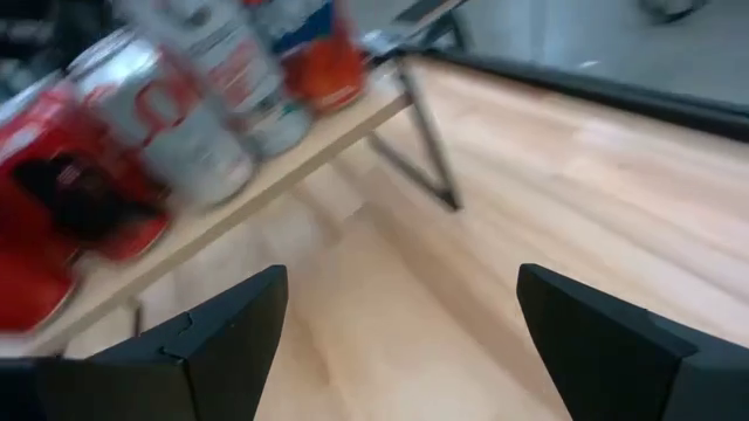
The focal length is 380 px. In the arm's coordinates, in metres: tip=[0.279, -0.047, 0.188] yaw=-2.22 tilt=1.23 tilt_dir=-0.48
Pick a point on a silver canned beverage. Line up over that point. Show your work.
Silver canned beverage: at (138, 94)
Going straight down, the gripper lands: below the image
Gap right in the image ≈ -0.152 m
Gap up in the image ≈ 0.159 m
Image right, in the arm's axes = (cos(yaw), sin(yaw)) = (cos(-2.22), sin(-2.22)) = (-0.605, -0.797)
Image up, in the arm's axes = (-sin(yaw), cos(yaw)) = (0.797, -0.605)
Move = gap right × image right + gap up × image up = -0.152 × (-0.605, -0.797) + 0.159 × (0.797, -0.605) = (0.219, 0.025) m
Target = tip + move = (0.279, -0.047) + (0.219, 0.025) = (0.498, -0.022) m
Distance to move = √(0.219² + 0.025²) = 0.220 m
Lined up before the move (within 0.02 m)? 0.220 ≥ 0.02, so no
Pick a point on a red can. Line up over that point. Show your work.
Red can: at (78, 193)
Going straight down, the gripper lands: below the image
Gap right in the image ≈ -0.226 m
Gap up in the image ≈ 0.131 m
Image right, in the arm's axes = (cos(yaw), sin(yaw)) = (cos(-2.22), sin(-2.22)) = (-0.605, -0.797)
Image up, in the arm's axes = (-sin(yaw), cos(yaw)) = (0.797, -0.605)
Move = gap right × image right + gap up × image up = -0.226 × (-0.605, -0.797) + 0.131 × (0.797, -0.605) = (0.241, 0.101) m
Target = tip + move = (0.279, -0.047) + (0.241, 0.101) = (0.520, 0.054) m
Distance to move = √(0.241² + 0.101²) = 0.261 m
Lined up before the move (within 0.02 m)? 0.261 ≥ 0.02, so no
